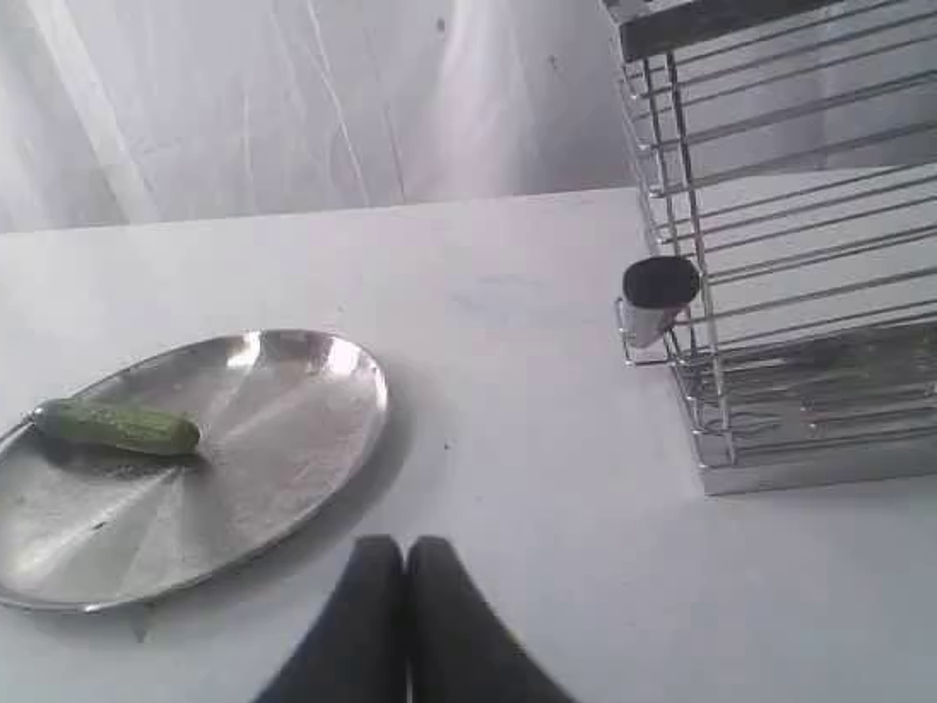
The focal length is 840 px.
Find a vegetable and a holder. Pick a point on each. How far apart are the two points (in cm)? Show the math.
Vegetable: pixel (115, 425), depth ~ 54.4 cm
Holder: pixel (801, 259), depth ~ 58.5 cm
Difference in the image plane ~ 47.3 cm
Depth difference = 58.5 - 54.4 = 4.1 cm
Straight-line distance = sqrt(difference in the image plane**2 + depth difference**2) = sqrt(47.3**2 + 4.1**2) = 47.5 cm
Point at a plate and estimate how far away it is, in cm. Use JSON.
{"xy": [288, 447], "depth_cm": 51.1}
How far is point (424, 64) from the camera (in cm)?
85.4
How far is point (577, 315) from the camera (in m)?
0.592
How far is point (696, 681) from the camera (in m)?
0.322
